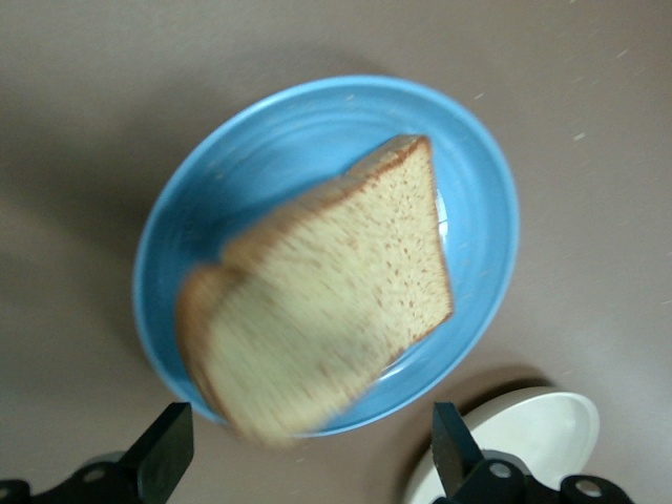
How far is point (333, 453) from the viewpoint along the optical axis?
11.84 inches

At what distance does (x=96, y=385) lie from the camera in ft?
0.691

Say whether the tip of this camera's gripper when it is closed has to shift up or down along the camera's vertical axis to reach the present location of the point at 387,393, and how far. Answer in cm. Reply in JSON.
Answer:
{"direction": "down", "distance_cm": 2.6}

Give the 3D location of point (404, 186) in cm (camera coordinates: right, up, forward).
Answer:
(3.0, 3.2, 18.8)

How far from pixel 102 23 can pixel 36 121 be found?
45 mm

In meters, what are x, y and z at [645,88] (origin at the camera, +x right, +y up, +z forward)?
(0.192, 0.105, 0.253)

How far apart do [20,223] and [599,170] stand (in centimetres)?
32.6

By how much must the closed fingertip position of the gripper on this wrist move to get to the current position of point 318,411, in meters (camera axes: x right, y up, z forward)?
(0.001, -0.008, 0.020)

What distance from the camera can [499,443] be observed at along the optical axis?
1.204ft

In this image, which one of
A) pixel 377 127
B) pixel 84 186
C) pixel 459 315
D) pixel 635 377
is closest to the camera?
pixel 84 186

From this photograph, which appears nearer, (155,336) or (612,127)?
(155,336)

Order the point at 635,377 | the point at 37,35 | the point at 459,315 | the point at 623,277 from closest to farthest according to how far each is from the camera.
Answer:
the point at 37,35 < the point at 459,315 < the point at 623,277 < the point at 635,377

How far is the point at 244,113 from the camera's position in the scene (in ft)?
0.500

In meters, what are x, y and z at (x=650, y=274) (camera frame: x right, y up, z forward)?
(0.267, -0.016, 0.347)

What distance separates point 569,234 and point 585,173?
0.044m

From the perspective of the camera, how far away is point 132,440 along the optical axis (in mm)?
234

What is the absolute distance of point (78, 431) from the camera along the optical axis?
21.8 centimetres

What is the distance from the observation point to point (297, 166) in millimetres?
192

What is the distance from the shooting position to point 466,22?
0.195 m

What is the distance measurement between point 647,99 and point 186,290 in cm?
29.8

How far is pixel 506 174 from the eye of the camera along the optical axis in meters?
0.207

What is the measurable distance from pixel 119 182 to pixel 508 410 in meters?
0.303

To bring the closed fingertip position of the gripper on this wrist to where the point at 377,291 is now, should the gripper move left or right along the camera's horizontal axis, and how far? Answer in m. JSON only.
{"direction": "right", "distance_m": 0.028}

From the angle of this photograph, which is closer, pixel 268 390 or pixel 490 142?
pixel 268 390

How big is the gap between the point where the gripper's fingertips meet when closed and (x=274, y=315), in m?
0.041

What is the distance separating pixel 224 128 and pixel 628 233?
31.1cm

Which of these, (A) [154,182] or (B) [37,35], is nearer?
(B) [37,35]
